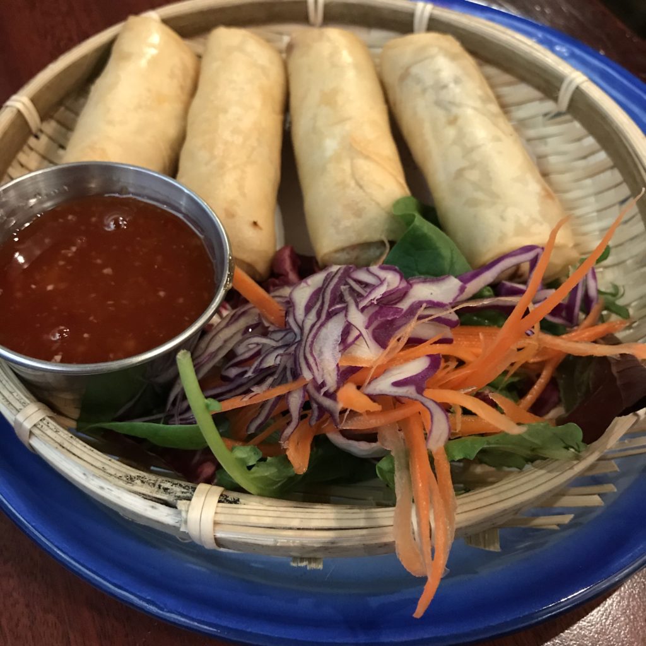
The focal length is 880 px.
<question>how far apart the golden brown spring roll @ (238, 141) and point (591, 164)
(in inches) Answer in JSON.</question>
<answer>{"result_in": 4.6}</answer>
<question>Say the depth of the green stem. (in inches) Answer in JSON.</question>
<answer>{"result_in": 8.1}</answer>
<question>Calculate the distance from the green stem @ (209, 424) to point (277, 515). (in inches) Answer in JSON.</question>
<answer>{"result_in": 1.0}</answer>
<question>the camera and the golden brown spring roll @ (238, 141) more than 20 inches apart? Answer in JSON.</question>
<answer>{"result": false}</answer>
